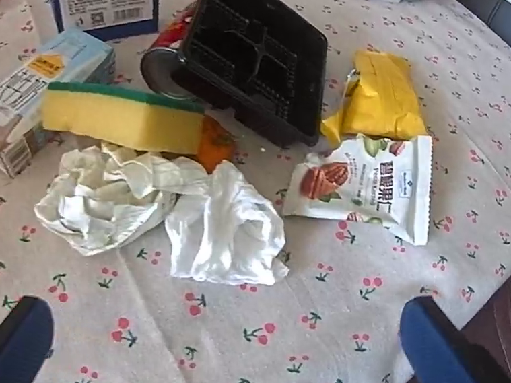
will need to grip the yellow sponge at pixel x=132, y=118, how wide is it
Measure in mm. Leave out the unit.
29

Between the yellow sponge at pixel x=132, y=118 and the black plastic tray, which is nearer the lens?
yellow sponge

